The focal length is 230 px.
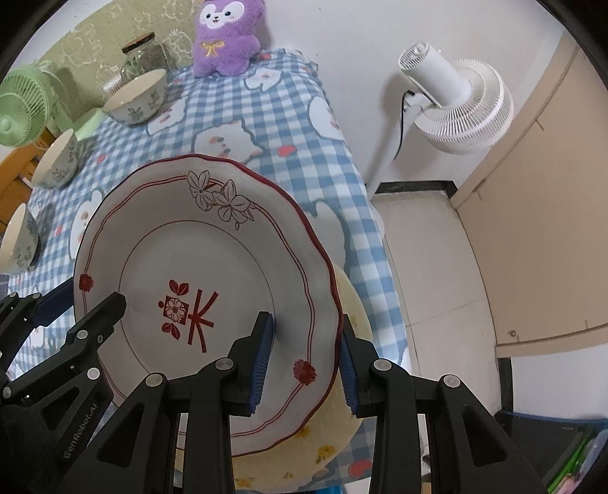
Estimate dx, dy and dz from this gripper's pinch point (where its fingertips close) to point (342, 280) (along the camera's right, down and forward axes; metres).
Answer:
(0.027, -0.023, 0.032)

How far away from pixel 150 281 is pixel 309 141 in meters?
0.227

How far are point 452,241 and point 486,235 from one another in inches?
7.76

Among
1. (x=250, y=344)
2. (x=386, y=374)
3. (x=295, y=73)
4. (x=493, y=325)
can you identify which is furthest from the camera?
(x=493, y=325)

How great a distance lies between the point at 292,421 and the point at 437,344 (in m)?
1.019

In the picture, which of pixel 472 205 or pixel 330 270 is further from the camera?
pixel 472 205

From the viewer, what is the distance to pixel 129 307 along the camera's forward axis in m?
0.124

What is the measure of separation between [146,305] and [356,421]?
6.23 inches

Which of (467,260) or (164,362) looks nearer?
(164,362)

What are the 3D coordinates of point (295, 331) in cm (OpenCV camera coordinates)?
(-0.3, 3.4, 11.0)

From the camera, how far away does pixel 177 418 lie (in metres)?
0.063

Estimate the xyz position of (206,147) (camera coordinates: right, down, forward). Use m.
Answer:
(-0.121, -0.144, 0.254)

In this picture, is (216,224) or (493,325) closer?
(216,224)

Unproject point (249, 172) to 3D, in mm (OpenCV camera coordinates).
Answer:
(-26, -43, 106)

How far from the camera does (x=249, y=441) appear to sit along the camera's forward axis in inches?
3.74

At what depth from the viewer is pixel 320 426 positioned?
0.125 m

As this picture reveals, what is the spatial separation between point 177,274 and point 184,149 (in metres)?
0.213

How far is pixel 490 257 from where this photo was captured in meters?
0.876

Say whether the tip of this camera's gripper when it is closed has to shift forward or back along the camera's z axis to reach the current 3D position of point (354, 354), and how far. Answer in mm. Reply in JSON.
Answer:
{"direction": "back", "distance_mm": 45}

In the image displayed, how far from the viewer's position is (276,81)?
0.980 feet

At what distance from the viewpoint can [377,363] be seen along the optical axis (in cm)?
7.7

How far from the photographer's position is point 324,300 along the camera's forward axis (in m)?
0.101

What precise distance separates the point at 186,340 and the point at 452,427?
14.2 cm

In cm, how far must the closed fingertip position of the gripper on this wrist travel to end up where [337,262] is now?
8.8

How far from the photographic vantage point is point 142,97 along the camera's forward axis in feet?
0.723

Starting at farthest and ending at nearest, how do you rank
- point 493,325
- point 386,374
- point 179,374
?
point 493,325, point 179,374, point 386,374

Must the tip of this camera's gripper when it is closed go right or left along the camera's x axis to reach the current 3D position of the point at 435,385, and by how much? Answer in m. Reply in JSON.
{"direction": "right", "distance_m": 0.049}
